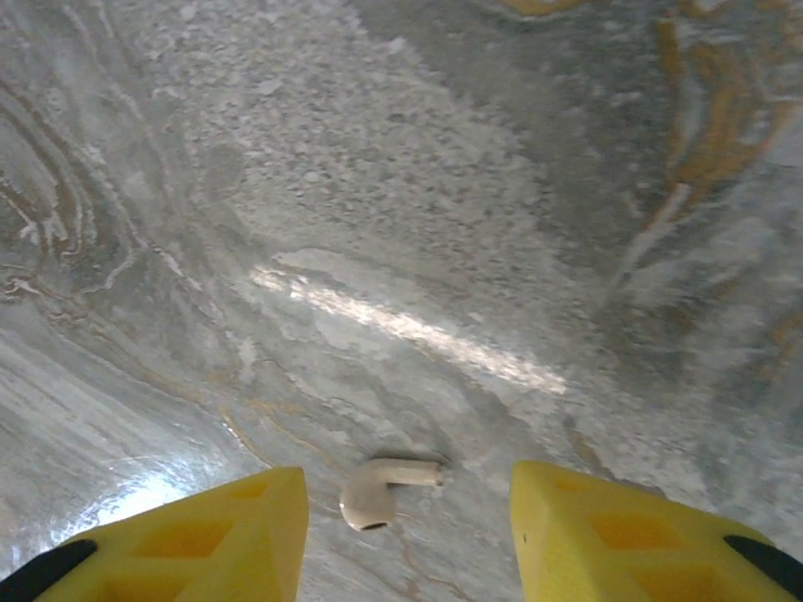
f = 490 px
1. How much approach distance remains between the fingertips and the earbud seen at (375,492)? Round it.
Approximately 0.03 meters
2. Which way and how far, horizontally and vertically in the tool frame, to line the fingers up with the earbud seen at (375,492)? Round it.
0.01 meters to the left; 0.04 meters down
